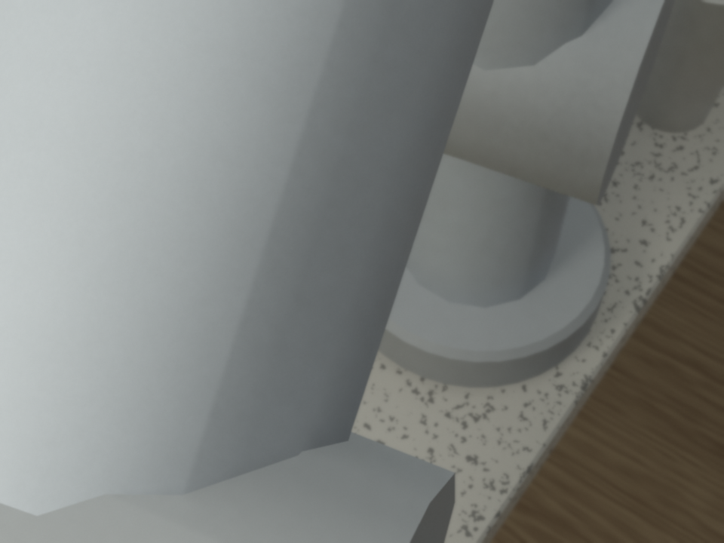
(1) Pixel [35, 71] or pixel [556, 275], which one's closer?
Solution: Pixel [35, 71]
(2) Looking at this photo, what's the depth of pixel [719, 105]?
Solution: 74.7 centimetres
(3) distance camera pixel [579, 509]
Solution: 155.0 centimetres
(4) Which of pixel [611, 34] or pixel [707, 23] is the shorter distance from the camera?
Solution: Pixel [611, 34]
(5) Could you estimate how far pixel [329, 46] is from the camera?
Solution: 17.4 centimetres
(6) Give the 3D distance separating pixel [579, 509] and pixel [329, 46].
Solution: 144.6 centimetres
